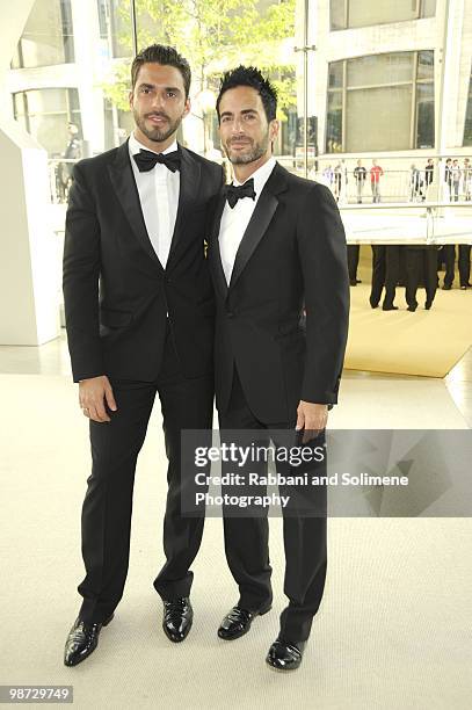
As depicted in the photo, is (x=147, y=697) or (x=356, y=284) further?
(x=356, y=284)

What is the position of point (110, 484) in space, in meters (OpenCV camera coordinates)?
(-0.39, 0.40, 2.23)

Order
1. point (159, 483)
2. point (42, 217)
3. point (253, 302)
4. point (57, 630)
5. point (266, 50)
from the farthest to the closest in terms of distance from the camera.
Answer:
point (266, 50) > point (42, 217) > point (159, 483) > point (57, 630) > point (253, 302)

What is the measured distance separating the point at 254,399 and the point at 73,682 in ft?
3.27

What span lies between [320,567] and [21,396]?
133 inches

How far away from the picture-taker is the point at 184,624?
2.34 m

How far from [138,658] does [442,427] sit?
2627 millimetres

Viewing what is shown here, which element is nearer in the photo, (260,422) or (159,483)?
(260,422)

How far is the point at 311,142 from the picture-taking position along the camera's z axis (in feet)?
28.5

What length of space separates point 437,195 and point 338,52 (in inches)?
82.1

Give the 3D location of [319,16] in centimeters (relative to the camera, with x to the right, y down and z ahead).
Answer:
(97, -392, 834)

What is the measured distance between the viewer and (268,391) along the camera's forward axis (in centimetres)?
206

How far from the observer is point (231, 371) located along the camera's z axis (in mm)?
2104

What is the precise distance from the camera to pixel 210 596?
2.58 meters

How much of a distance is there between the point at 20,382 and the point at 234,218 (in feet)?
12.4

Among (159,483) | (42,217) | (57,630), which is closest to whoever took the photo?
(57,630)

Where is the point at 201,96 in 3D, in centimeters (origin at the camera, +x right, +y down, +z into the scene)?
(-39, -290, 808)

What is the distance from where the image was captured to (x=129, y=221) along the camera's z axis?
2.05 metres

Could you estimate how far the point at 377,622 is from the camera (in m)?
2.42

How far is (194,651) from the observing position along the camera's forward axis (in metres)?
2.26

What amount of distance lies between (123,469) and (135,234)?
2.38ft

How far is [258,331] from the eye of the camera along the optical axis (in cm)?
203

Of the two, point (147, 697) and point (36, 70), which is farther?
point (36, 70)
